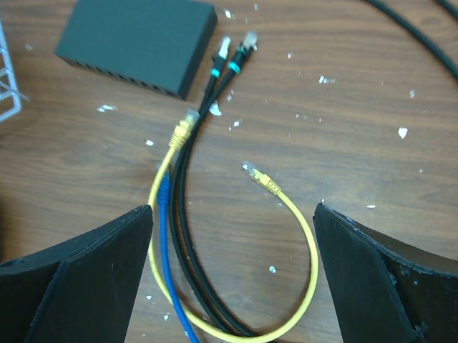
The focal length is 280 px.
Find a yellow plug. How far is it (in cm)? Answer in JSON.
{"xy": [262, 179], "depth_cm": 26.9}
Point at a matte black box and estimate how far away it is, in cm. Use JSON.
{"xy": [147, 43], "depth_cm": 29.3}
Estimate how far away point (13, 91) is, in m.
0.310
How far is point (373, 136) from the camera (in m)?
0.268
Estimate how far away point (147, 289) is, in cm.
28.5
